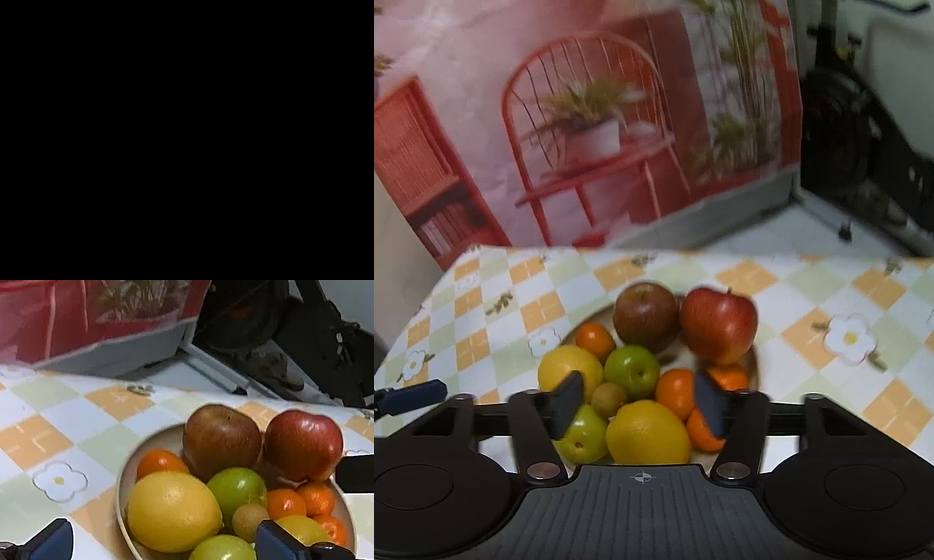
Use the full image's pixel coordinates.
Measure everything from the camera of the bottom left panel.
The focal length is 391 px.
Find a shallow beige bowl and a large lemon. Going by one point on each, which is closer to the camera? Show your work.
Shallow beige bowl: pixel (126, 520), depth ≈ 25.9 cm
Large lemon: pixel (173, 512), depth ≈ 23.5 cm
Compare the depths: 23.5 < 25.9
Closer: large lemon
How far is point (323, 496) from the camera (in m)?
0.298
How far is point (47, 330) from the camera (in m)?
0.865
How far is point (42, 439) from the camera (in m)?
0.334
